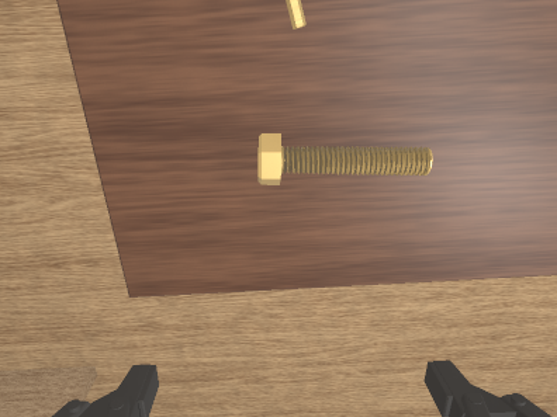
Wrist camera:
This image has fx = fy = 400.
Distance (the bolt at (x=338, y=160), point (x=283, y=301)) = 96 centimeters
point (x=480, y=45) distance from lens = 28 centimeters
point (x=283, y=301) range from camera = 119 centimeters
